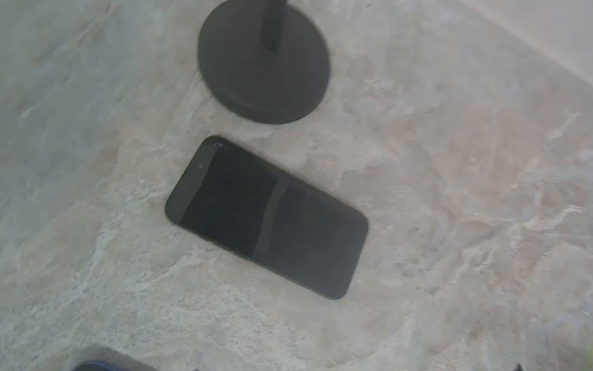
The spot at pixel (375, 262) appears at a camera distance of 275 millimeters.
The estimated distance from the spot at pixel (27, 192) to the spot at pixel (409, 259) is 270 millimeters.
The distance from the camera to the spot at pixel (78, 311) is 239 millimeters.
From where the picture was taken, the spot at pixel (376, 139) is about 307 millimeters away.
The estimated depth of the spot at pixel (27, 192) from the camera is 254 millimeters.
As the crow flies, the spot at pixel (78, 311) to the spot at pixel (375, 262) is 199 millimeters.
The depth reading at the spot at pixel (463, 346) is 266 millimeters.
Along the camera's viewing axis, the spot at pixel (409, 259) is 280 millimeters out.
